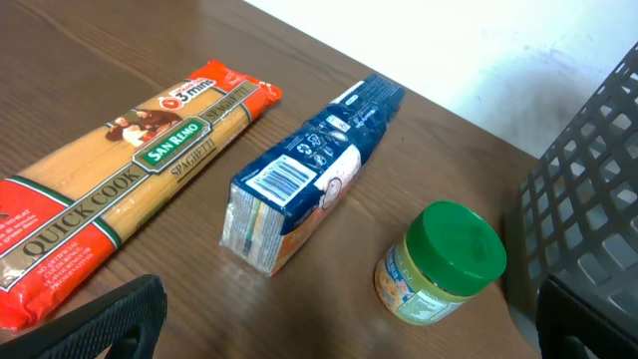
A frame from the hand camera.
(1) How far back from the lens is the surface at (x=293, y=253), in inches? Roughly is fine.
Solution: 11 inches
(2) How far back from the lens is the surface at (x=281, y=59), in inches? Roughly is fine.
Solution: 20 inches
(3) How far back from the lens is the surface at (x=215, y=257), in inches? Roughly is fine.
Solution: 10 inches
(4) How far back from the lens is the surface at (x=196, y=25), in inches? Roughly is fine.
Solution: 20 inches
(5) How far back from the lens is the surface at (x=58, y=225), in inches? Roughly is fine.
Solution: 8 inches
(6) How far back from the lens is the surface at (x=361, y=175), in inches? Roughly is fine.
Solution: 15 inches
